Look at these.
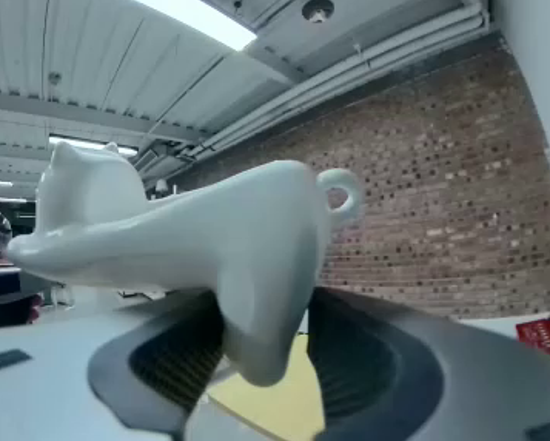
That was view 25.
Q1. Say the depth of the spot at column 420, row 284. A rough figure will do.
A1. 1.7 m

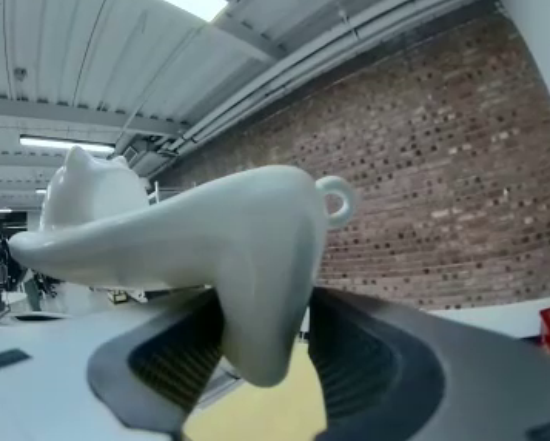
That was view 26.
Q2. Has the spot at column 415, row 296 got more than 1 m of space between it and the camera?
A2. yes

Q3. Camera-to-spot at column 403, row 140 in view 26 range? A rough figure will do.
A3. 1.5 m

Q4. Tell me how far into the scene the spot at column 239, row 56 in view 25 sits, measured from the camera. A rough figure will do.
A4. 1.5 m

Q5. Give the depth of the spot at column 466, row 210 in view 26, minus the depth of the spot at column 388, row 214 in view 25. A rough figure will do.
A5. -0.5 m

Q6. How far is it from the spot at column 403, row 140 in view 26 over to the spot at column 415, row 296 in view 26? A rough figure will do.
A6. 1.2 m

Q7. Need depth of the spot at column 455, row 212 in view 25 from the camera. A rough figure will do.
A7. 1.5 m

